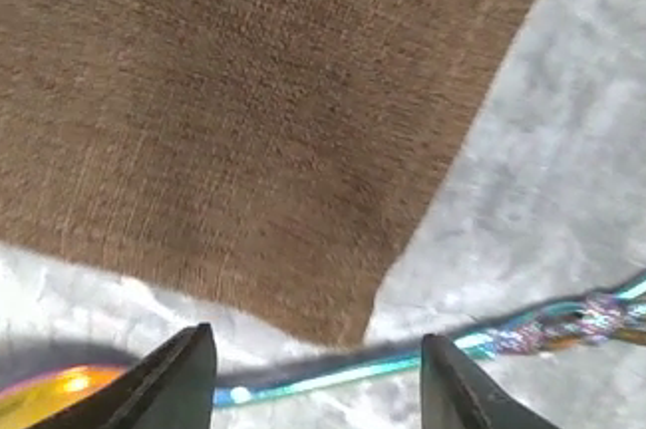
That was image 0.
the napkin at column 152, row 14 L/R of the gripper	left
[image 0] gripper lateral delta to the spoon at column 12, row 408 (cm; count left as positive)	+6.5
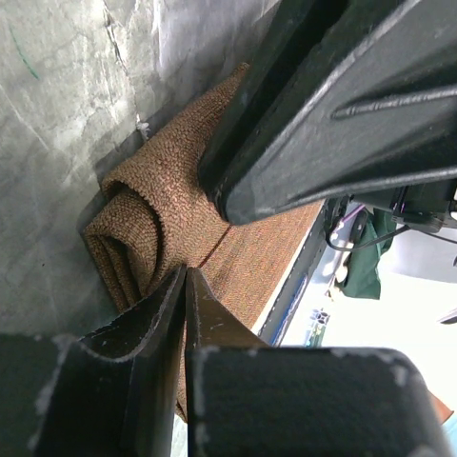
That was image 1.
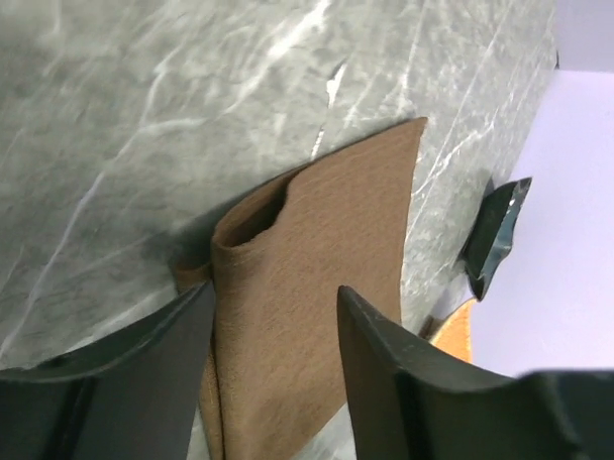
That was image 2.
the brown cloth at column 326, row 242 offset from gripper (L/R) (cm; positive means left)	-3.0
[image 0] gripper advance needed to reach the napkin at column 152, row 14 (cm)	4.1
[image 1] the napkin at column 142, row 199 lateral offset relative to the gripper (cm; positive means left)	+0.9
